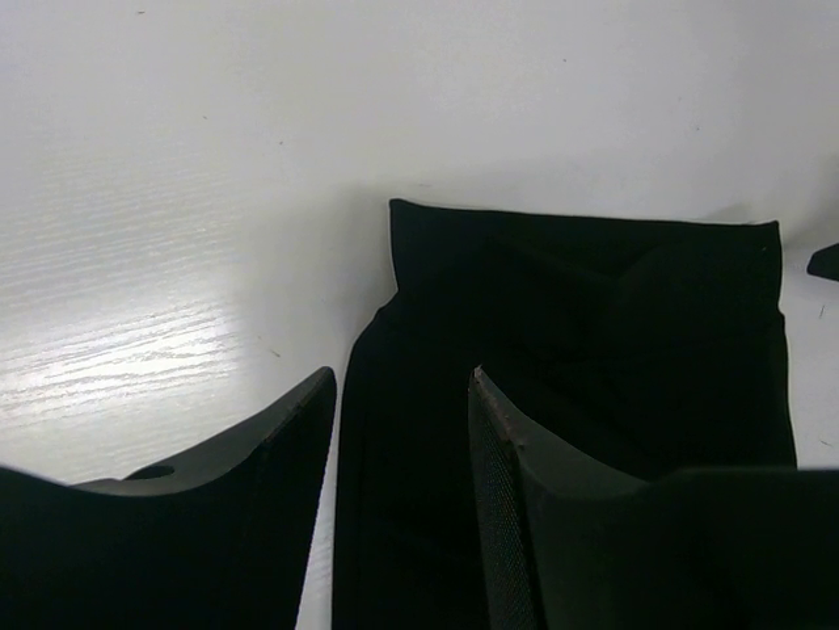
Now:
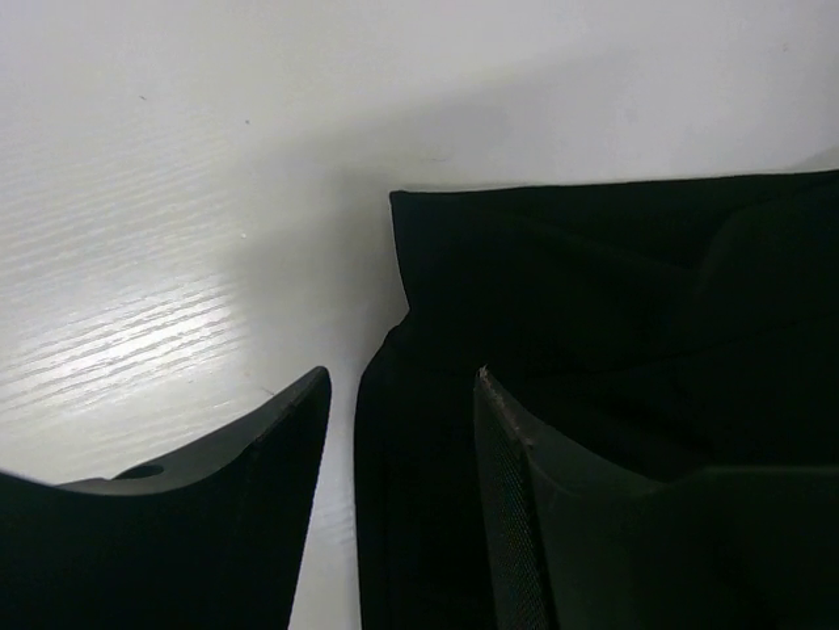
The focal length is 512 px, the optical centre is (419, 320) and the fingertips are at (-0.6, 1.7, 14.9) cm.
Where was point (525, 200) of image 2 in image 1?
[492, 220]
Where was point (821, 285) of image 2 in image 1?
[723, 313]
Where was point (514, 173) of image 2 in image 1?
[485, 200]
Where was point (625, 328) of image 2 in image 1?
[567, 329]
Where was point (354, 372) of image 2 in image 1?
[348, 338]
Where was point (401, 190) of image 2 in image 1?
[399, 199]
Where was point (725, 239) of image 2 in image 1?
[646, 267]
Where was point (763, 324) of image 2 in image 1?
[677, 340]
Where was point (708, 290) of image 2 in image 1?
[633, 307]
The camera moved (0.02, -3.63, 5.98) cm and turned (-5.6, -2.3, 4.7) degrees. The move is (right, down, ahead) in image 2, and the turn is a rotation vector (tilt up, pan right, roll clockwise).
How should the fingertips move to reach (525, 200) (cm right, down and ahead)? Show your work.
Same point in image 1: (492, 220)
Lens distortion: small
Corrected for the turn = (492, 220) rotated by (5.6, 2.3, -4.7) degrees = (504, 159)
Parallax in y = 159 - 200 = -41 px
Pixels from centre = 159 - 320 = -161 px
Depth = (focal length · move down - pixels from centre · move ahead) / parallax = (512 · (-3.63) - (-161) · 5.98) / (-41) = (-1858.56 - (-962.78)) / (-41) = -895.78 / (-41) = 21.8 cm
Right of the camera = (x - centre x) · depth / focal length = (525 - 419) · 21.8 / 512 = 4.5 cm
Down from the camera = (y - centre y) · depth / focal length = (200 - 320) · 21.8 / 512 = -5.1 cm
Offset = (right, down, depth) - fingertips = (4.5, -5.1, 21.8) - (-0.6, 1.7, 14.9) = (5.1, -6.8, 6.9) cm
If I closed now, would that point be between the fingertips? no
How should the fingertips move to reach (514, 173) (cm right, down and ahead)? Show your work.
Same point in image 1: (485, 200)
Lens distortion: small
Corrected for the turn = (485, 200) rotated by (5.6, 2.3, -4.7) degrees = (496, 139)
Parallax in y = 139 - 173 = -34 px
Pixels from centre = 139 - 320 = -181 px
Depth = (focal length · move down - pixels from centre · move ahead) / parallax = (512 · (-3.63) - (-181) · 5.98) / (-34) = (-1858.56 - (-1082.38)) / (-34) = -776.18 / (-34) = 22.8 cm
Right of the camera = (x - centre x) · depth / focal length = (514 - 419) · 22.8 / 512 = 4.2 cm
Down from the camera = (y - centre y) · depth / focal length = (173 - 320) · 22.8 / 512 = -6.5 cm
Offset = (right, down, depth) - fingertips = (4.2, -6.5, 22.8) - (-0.6, 1.7, 14.9) = (4.8, -8.2, 7.9) cm
If I closed now, would that point be between the fingertips? no
